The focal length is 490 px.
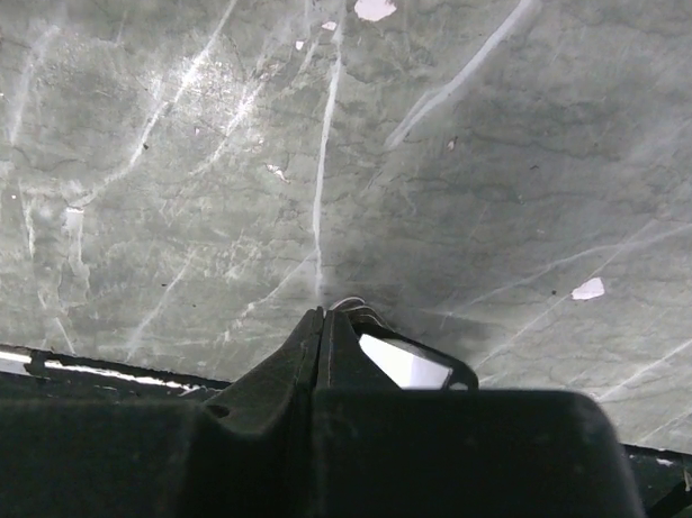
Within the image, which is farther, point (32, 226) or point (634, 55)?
point (32, 226)

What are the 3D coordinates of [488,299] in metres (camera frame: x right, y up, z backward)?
(0.045, -0.013, -0.155)

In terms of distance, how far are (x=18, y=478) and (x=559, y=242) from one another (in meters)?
0.140

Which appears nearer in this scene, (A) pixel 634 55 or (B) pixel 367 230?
(A) pixel 634 55

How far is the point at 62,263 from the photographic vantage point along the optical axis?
0.489 feet

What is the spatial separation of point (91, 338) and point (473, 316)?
130 mm

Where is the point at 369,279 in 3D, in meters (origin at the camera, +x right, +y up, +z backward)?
(0.007, -0.006, -0.151)

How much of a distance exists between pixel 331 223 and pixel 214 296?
4.7 cm

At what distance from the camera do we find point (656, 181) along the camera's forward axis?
13.0cm

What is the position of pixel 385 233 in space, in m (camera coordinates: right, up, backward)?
(0.011, 0.007, -0.141)

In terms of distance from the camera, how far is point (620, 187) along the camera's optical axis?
0.131 metres

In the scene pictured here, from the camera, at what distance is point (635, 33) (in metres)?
0.108

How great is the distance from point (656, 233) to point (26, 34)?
0.560 feet

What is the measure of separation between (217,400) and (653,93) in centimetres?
12.0

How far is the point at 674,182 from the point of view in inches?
5.12

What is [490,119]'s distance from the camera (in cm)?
12.0

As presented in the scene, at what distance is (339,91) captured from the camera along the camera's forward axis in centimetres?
11.7

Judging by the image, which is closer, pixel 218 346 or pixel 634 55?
pixel 634 55

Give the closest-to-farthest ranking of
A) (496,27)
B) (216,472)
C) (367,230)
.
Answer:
(216,472)
(496,27)
(367,230)

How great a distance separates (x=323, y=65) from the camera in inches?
4.46

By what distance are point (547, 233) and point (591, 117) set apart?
0.034m

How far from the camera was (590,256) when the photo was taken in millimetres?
145

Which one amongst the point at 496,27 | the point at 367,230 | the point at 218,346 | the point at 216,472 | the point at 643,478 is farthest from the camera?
the point at 643,478
